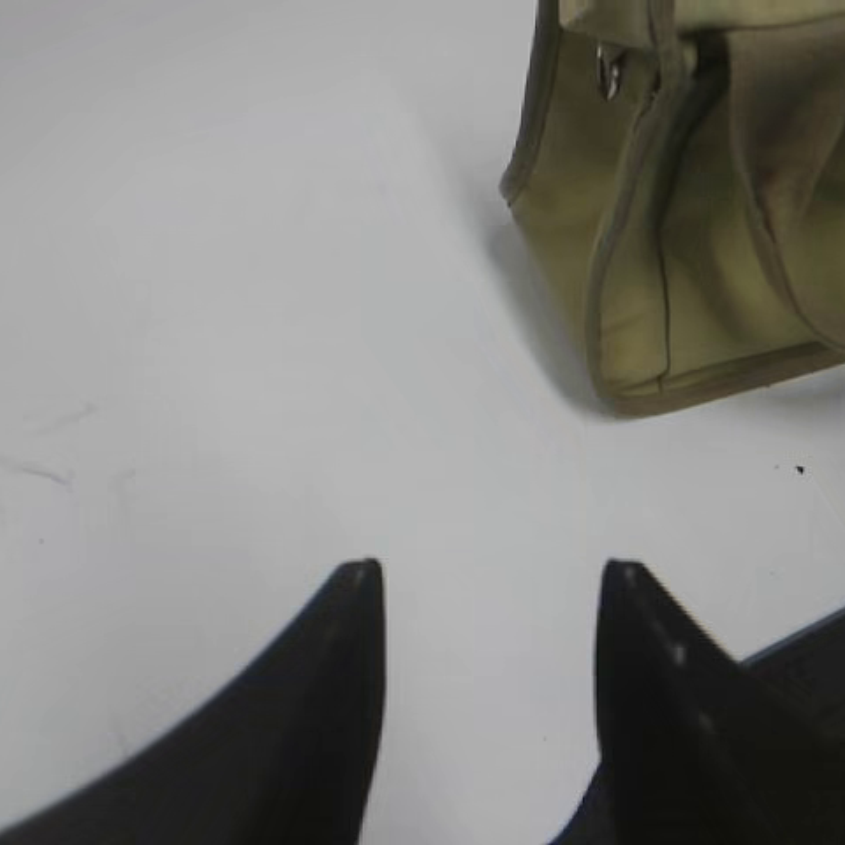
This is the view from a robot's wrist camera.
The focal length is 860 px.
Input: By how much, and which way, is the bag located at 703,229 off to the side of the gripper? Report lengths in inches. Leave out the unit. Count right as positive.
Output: 4
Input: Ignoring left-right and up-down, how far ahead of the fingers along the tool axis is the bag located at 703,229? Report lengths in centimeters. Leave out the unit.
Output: 26
